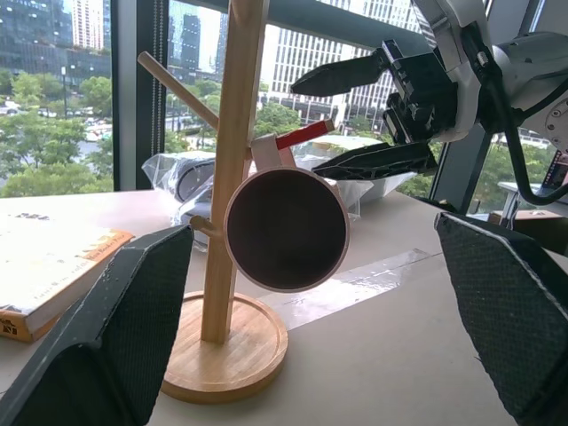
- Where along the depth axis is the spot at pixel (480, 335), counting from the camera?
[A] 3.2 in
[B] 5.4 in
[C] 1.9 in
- [A]
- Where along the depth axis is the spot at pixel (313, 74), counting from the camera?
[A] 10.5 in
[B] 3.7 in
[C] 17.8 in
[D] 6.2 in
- [A]
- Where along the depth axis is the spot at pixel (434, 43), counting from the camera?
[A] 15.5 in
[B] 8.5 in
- [B]
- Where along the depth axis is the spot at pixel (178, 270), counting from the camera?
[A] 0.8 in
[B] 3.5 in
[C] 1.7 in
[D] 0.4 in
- [B]
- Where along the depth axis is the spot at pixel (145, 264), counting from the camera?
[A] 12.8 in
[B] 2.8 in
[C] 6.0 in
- [B]
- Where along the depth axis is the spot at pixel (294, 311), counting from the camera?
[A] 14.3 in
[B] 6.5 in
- [A]
